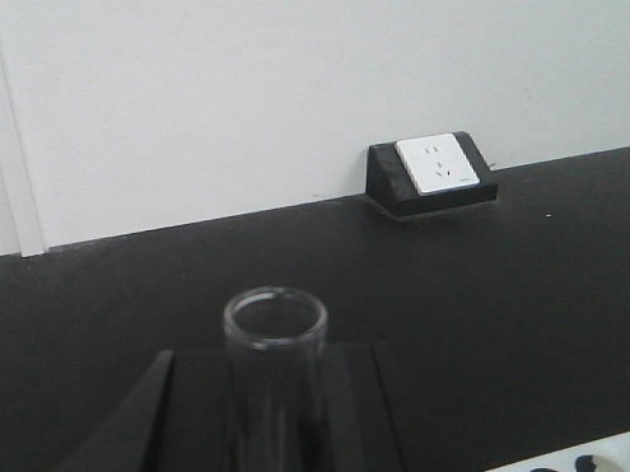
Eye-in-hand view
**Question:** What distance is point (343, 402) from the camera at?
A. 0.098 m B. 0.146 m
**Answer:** A.

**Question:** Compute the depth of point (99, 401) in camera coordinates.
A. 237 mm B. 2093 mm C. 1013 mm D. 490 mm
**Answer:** D.

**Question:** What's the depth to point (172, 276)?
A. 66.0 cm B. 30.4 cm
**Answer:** A.

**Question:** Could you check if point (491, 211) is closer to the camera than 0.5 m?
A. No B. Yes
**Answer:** A.

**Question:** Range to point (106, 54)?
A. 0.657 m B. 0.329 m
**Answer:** A.

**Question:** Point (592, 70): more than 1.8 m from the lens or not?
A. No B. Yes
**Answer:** A.

